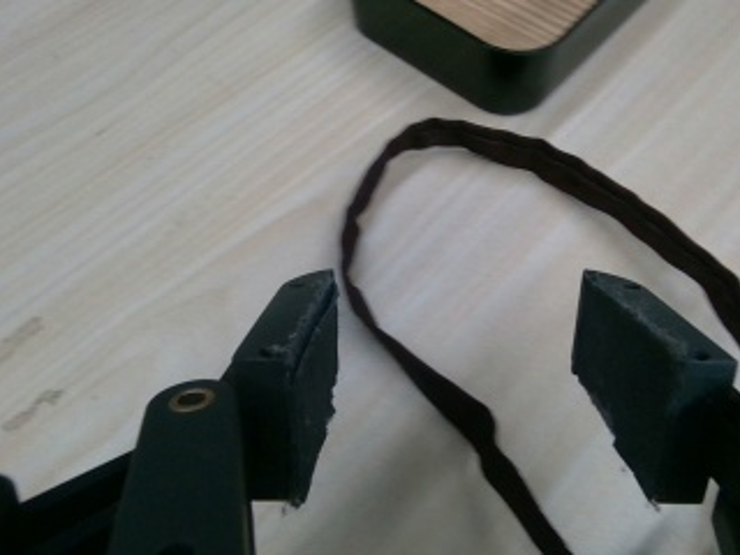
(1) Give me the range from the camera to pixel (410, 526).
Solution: roughly 13.4 cm
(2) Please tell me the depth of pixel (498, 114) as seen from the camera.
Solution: roughly 18.7 cm
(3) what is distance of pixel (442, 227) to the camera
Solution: roughly 17.0 cm
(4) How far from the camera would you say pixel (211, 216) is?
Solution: roughly 18.3 cm
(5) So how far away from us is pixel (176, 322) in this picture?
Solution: roughly 16.7 cm
